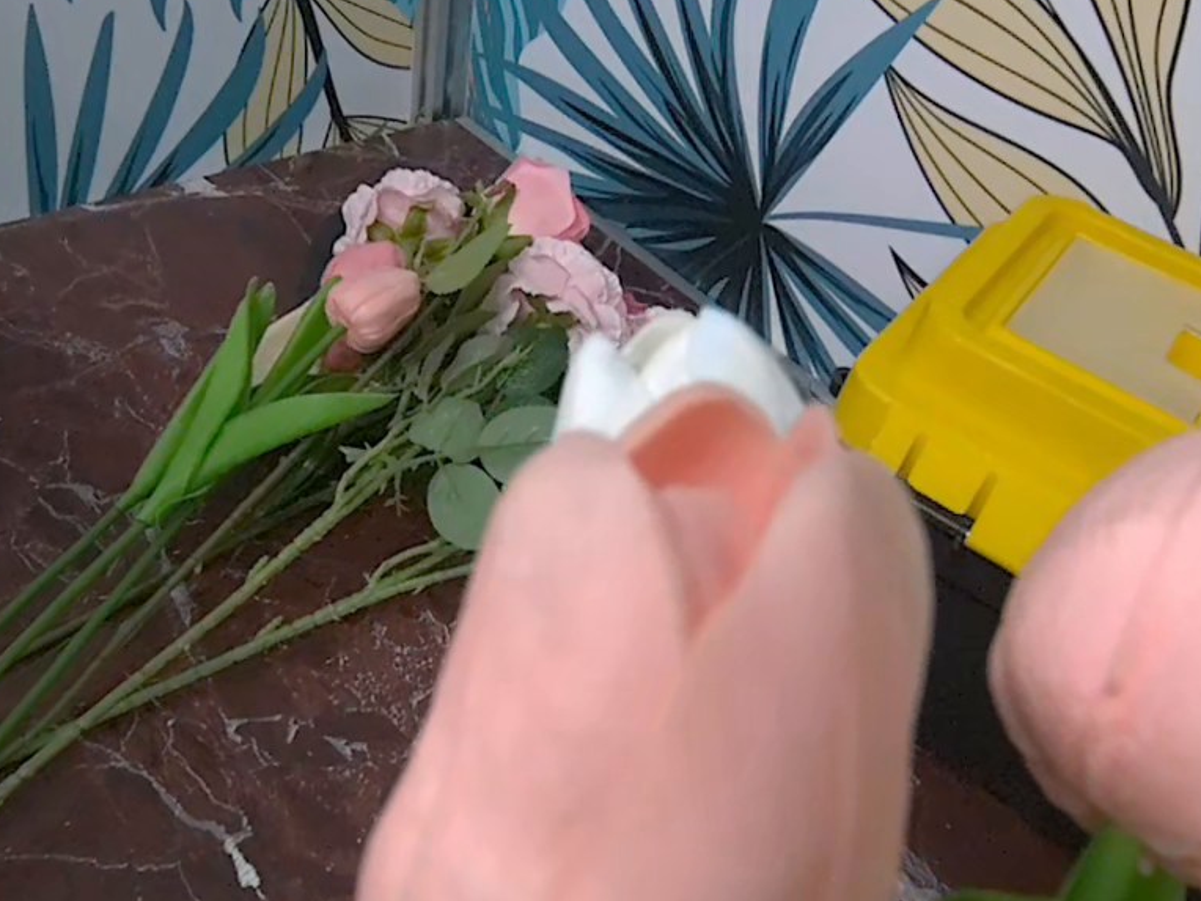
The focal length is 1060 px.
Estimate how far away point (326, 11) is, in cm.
76.9
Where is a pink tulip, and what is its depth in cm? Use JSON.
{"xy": [628, 870], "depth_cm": 6.0}
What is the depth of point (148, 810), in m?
0.385
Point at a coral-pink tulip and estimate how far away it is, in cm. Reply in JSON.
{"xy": [376, 299], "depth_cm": 48.4}
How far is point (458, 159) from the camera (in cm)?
76.9
